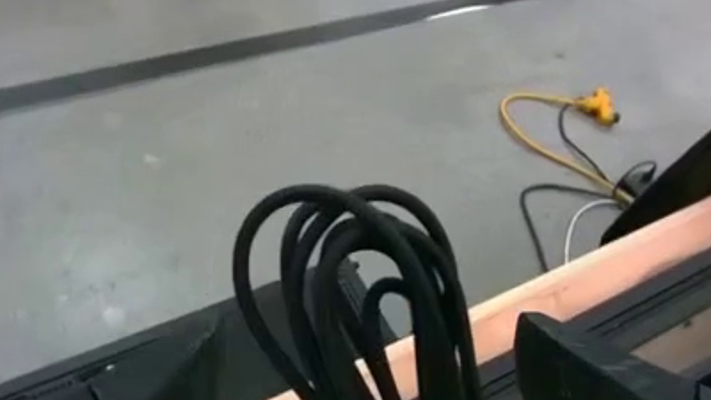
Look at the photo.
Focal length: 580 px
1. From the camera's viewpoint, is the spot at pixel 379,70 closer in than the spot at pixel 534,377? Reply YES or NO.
NO
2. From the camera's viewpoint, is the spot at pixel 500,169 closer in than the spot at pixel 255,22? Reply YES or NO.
YES
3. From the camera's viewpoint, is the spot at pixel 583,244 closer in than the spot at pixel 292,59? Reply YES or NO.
YES
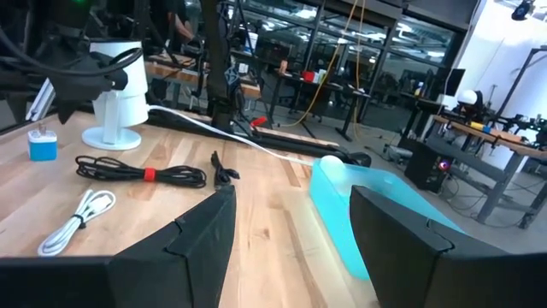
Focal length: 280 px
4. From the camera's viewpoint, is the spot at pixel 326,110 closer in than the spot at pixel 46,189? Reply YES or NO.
NO
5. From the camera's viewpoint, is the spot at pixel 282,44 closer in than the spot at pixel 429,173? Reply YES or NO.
NO
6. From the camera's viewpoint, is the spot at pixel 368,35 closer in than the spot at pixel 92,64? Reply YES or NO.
NO
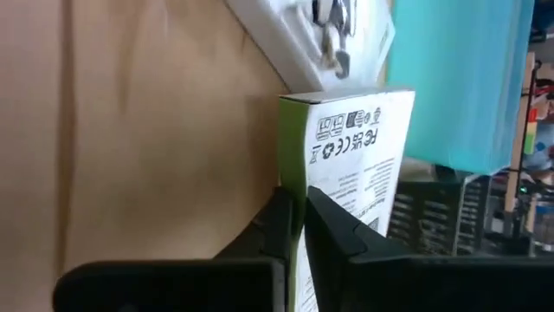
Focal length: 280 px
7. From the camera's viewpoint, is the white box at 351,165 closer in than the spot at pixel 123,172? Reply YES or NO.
NO
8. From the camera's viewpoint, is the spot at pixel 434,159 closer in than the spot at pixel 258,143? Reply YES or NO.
NO
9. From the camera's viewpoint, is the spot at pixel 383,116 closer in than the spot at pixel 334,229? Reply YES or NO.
NO
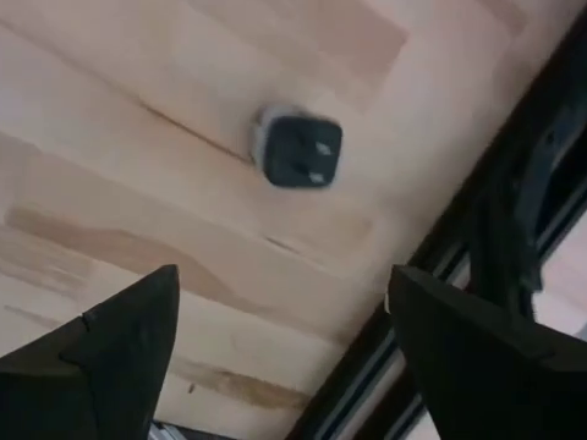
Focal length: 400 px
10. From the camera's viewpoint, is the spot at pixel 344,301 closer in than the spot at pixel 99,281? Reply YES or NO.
NO
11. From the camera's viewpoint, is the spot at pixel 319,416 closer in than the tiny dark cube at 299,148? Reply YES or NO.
NO
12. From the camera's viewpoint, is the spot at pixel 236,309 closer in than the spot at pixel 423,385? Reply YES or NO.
NO
